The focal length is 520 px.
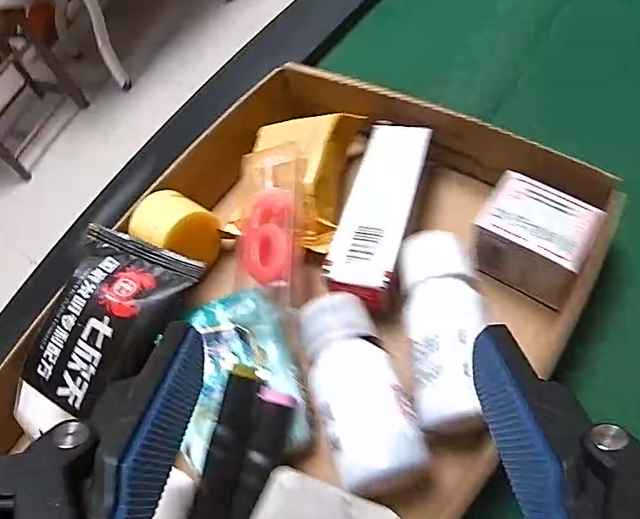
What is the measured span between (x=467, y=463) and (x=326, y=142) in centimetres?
16.2

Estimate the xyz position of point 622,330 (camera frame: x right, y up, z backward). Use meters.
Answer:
(0.132, -0.035, -0.200)

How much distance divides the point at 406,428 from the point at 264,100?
20.4cm

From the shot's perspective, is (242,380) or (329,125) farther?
(329,125)

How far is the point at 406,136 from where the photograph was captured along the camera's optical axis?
0.246 meters

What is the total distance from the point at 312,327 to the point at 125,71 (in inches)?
71.77

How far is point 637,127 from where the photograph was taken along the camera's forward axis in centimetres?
24.7

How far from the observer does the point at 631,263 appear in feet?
0.700

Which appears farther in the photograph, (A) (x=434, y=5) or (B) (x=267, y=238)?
(A) (x=434, y=5)

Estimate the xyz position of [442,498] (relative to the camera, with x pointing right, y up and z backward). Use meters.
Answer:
(0.047, -0.095, -0.187)

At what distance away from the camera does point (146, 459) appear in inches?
3.25

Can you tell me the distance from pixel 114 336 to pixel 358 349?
0.358ft

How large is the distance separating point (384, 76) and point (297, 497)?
25.6 cm

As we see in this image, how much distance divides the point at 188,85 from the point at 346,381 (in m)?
1.652

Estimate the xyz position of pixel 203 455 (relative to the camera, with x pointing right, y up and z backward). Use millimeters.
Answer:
(-46, -79, -193)

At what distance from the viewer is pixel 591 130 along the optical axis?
10.04 inches

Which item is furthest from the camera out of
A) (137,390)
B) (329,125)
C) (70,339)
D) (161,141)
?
(161,141)

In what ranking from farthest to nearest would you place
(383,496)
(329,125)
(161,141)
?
(161,141) > (329,125) > (383,496)

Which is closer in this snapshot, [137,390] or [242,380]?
[137,390]

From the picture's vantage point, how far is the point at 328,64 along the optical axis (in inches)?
13.39

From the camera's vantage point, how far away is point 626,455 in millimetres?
68

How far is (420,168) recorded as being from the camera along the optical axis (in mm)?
240

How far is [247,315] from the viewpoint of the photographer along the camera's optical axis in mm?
229
